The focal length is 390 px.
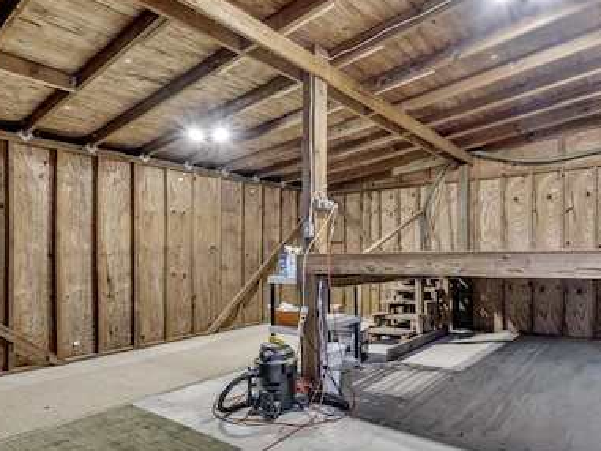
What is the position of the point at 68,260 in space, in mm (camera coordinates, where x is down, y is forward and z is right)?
(426, 4877, -2531)

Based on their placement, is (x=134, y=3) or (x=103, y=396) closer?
(x=134, y=3)

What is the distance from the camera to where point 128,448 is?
239 centimetres

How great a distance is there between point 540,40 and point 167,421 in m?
4.01

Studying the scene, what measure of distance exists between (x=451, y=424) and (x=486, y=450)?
359 mm

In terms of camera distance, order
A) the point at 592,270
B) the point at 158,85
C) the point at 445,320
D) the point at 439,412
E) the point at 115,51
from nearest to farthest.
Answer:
the point at 592,270 → the point at 439,412 → the point at 115,51 → the point at 158,85 → the point at 445,320

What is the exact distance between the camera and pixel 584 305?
4.55 m

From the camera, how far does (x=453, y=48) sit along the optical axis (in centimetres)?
307

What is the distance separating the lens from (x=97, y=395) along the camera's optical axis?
3.47 m

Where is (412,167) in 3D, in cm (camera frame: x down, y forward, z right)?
(-91, 617, 184)

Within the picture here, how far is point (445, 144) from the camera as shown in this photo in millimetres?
5034

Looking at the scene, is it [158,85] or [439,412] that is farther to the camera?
[158,85]

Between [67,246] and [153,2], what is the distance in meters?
3.35

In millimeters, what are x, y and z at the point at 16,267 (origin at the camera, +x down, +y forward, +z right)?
(460, 4567, -2860)

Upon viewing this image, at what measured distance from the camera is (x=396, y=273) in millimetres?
2643

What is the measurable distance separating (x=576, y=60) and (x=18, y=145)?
558cm

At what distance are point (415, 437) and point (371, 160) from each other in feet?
14.3

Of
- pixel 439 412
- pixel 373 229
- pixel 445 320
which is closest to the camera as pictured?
pixel 439 412

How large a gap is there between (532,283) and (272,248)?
13.4ft

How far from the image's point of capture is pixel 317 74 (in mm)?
3185

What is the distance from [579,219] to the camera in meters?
4.61

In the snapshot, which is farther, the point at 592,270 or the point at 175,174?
the point at 175,174

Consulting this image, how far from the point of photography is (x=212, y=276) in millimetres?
6049
